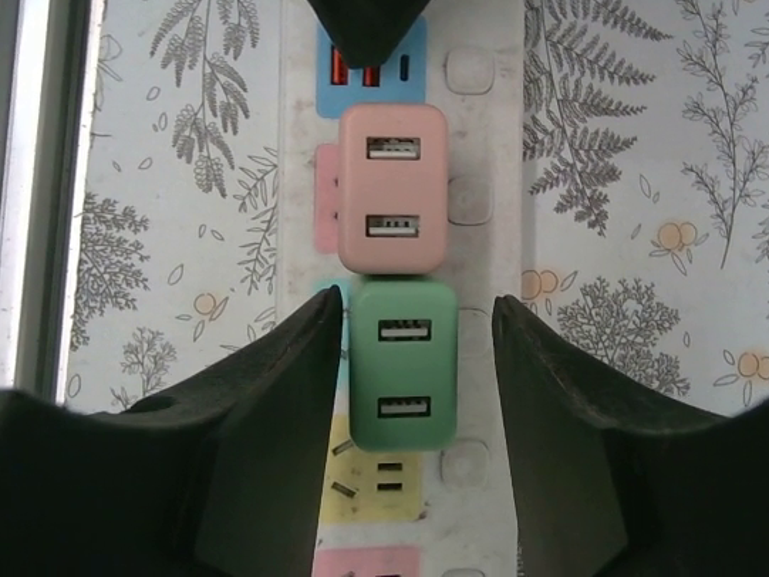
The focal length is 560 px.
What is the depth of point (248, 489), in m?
0.071
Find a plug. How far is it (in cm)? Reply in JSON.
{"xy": [402, 367], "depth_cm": 12.9}
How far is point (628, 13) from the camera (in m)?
0.217
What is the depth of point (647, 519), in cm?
5.6
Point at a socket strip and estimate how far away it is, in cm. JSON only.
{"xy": [464, 527], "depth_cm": 17.6}
